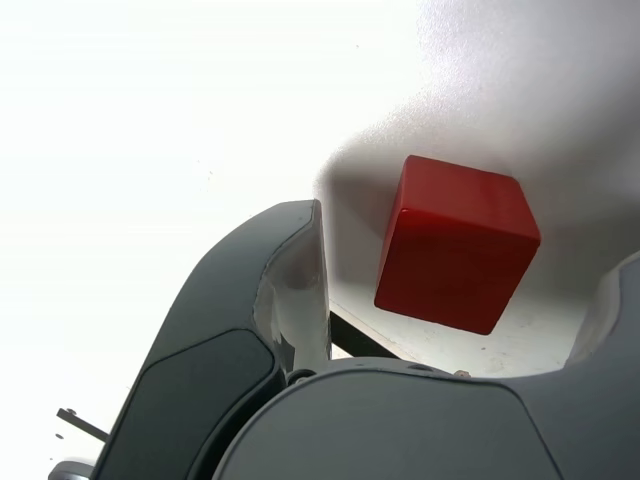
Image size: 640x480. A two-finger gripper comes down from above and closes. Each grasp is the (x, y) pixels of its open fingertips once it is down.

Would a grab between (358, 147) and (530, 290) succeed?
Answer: Yes

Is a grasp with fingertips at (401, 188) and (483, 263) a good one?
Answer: No

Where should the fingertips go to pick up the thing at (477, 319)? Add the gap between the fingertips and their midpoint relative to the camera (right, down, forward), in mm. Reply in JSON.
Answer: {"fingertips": [[363, 144], [512, 298]], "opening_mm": 85, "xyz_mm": [47, -5, 143]}

